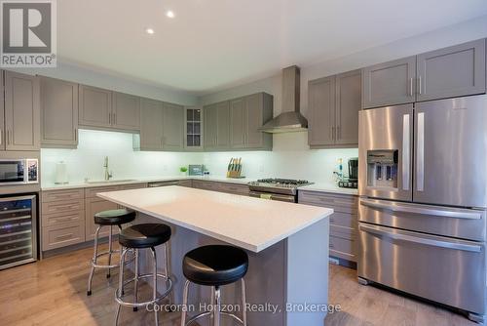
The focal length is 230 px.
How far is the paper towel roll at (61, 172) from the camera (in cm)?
335.5
